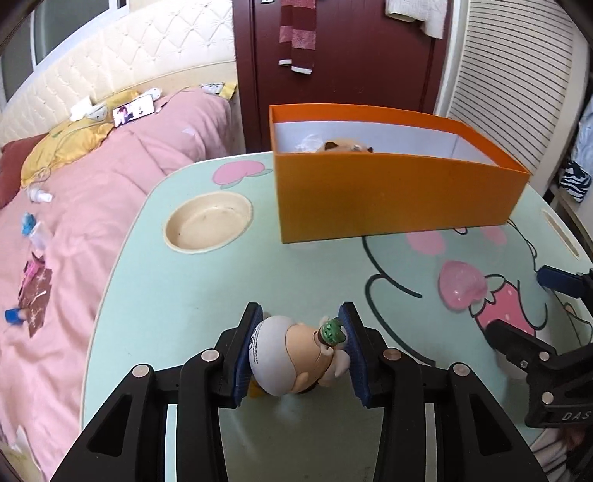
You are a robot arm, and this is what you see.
pixel <193, 256> camera range:
162 mm
camera range to pixel <381, 81>:
736 mm
estimated 3D distance, pixel <193, 256> to pixel <396, 379>:
151 mm
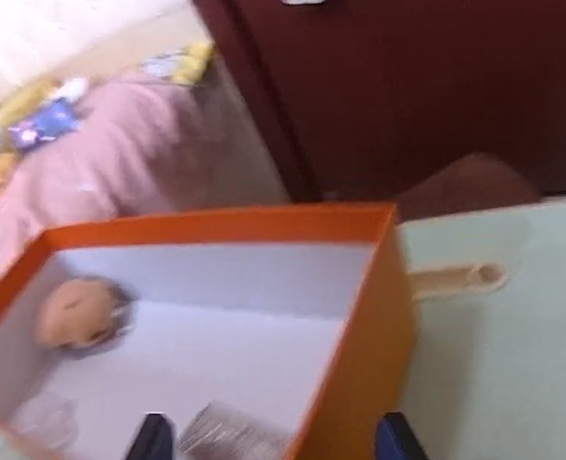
pixel <189, 55> camera range:
859 mm
camera range to pixel <408, 293>:
188 mm
estimated 3D distance, pixel <151, 240> to pixel <22, 243>:
399 mm
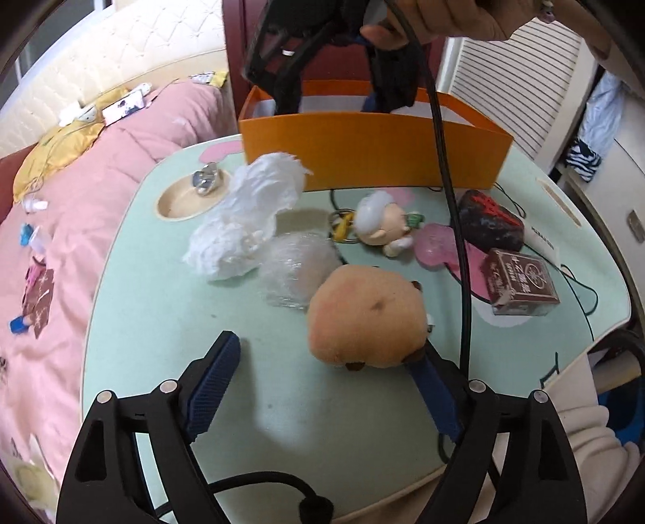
pixel <130, 354> camera range:
111 mm
camera range to pixel <212, 98>:
528 mm
estimated 3D distance, pixel <250, 366> to pixel <302, 396>:
30 mm
